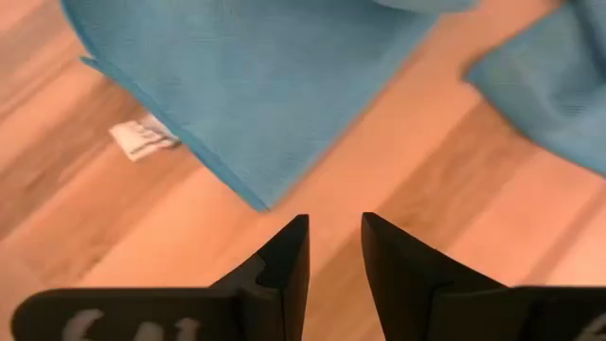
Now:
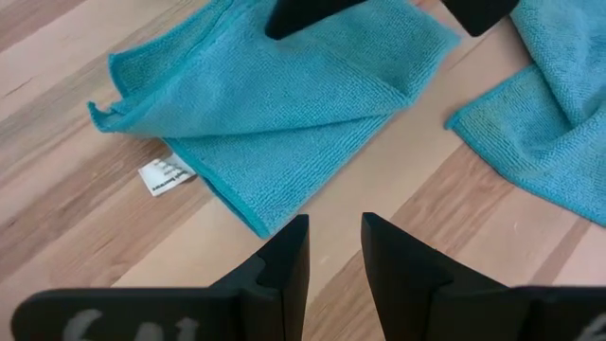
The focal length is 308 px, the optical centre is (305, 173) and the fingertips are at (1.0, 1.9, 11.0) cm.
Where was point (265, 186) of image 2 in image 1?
[259, 155]
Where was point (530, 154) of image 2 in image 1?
[560, 111]
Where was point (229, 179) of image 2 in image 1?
[217, 148]
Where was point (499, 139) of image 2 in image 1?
[524, 93]
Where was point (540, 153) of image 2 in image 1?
[571, 109]
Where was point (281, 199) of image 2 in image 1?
[278, 170]
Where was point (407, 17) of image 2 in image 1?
out of view
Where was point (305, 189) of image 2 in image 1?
[305, 158]
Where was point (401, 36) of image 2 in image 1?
out of view
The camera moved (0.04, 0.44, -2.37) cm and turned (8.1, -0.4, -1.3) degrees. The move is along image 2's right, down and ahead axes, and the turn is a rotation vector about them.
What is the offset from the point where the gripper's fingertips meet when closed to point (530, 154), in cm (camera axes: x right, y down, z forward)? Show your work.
Match in image 1: (560, 111)
Lens distortion: small
Corrected for the turn = (560, 111) rotated by (-8.1, 0.4, 1.3) degrees = (560, 161)
Shift in x = 560 − 530 = 30 px
Pixels from centre = 560 − 305 = 255 px
Depth = (focal length × move right − pixels from centre × move ahead) / shift = (308 × 0.04 − 255 × (-2.37)) / 30 = (12.32 − (-604.35)) / 30 = 616.67 / 30 = 20.6 cm
Right of the camera ≈ 15.3 cm
Down from the camera ≈ -1.3 cm
Offset = (right, down, depth) − fingertips = (15.3, -1.3, 20.6) − (1.0, 1.9, 11.0) = (14.3, -3.2, 9.6) cm
Between the fingers? no
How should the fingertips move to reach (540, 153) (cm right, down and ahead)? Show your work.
Match in image 1: (571, 109)
Lens distortion: small
Corrected for the turn = (571, 109) rotated by (-8.1, 0.4, 1.3) degrees = (571, 159)
Shift in x = 571 − 540 = 31 px
Pixels from centre = 571 − 305 = 266 px
Depth = (focal length × move right − pixels from centre × move ahead) / shift = (308 × 0.04 − 266 × (-2.37)) / 31 = (12.32 − (-630.42)) / 31 = 642.74 / 31 = 20.7 cm
Right of the camera ≈ 16.0 cm
Down from the camera ≈ -1.3 cm
Offset = (right, down, depth) − fingertips = (16.0, -1.3, 20.7) − (1.0, 1.9, 11.0) = (15.0, -3.2, 9.7) cm
Between the fingers? no
